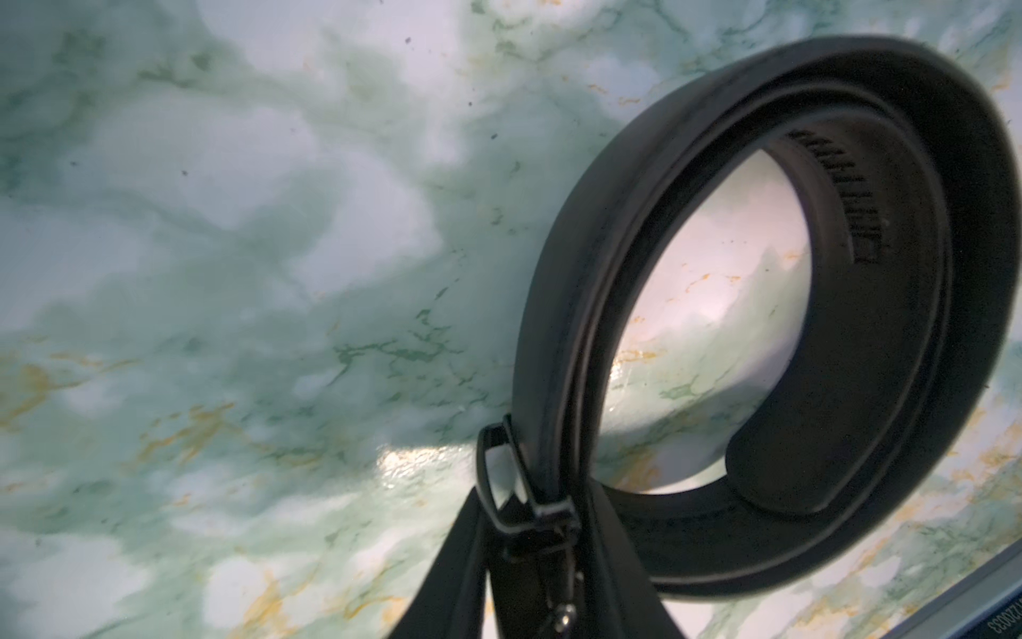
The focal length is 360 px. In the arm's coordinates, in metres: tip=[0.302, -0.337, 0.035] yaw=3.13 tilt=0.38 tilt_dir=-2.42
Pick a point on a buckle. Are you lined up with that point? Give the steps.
Buckle: at (537, 529)
Going straight down, the gripper lands at: (528, 502)
Error right in the picture ≈ -0.004 m
Error up in the picture ≈ 0.010 m, after correcting for the viewing angle (in raw pixels, the point is below the landing spot)
Picture right, in the arm's axes = (cos(yaw), sin(yaw)) = (cos(3.13), sin(3.13)) = (-1.000, 0.012)
Picture up, in the arm's axes = (-sin(yaw), cos(yaw)) = (-0.012, -1.000)
Move = error right · picture right + error up · picture up = -0.004 · (-1.000, 0.012) + 0.010 · (-0.012, -1.000) = (0.004, -0.010) m
Goal = tip + move = (0.302, -0.337) + (0.004, -0.010) = (0.306, -0.347) m
Distance to move = √(0.004² + (-0.010)²) = 0.011 m
Lined up (within 0.02 m)? 0.011 < 0.02, so yes
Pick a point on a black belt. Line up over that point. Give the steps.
Black belt: at (878, 127)
Going straight down, the gripper lands at: (528, 502)
Error right in the picture ≈ 0.079 m
Error up in the picture ≈ 0.088 m
Picture right, in the arm's axes = (cos(yaw), sin(yaw)) = (cos(3.13), sin(3.13)) = (-1.000, 0.012)
Picture up, in the arm's axes = (-sin(yaw), cos(yaw)) = (-0.012, -1.000)
Move = error right · picture right + error up · picture up = 0.079 · (-1.000, 0.012) + 0.088 · (-0.012, -1.000) = (-0.080, -0.087) m
Goal = tip + move = (0.302, -0.337) + (-0.080, -0.087) = (0.222, -0.424) m
Distance to move = √((-0.080)² + (-0.087)²) = 0.118 m
Lined up already (within 0.02 m)? 0.118 ≥ 0.02, so no
